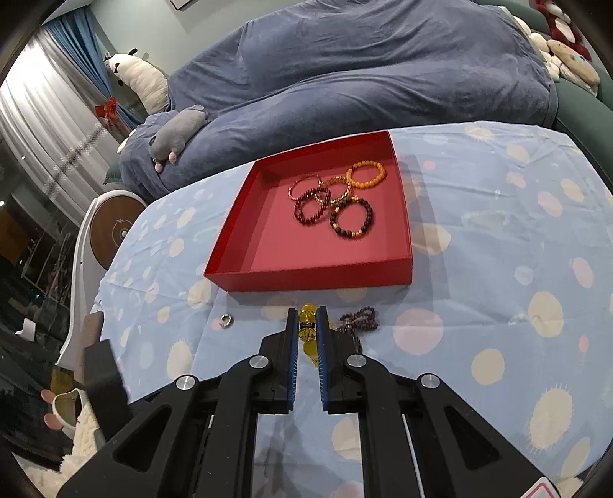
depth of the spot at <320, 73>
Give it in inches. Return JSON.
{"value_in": 35.7}
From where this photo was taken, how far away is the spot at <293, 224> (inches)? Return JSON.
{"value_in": 13.5}
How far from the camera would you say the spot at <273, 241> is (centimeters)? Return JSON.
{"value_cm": 33.7}
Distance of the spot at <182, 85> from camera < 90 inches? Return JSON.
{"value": true}
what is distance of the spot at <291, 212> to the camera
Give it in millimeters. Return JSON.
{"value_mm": 357}
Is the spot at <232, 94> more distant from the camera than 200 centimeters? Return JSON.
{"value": false}
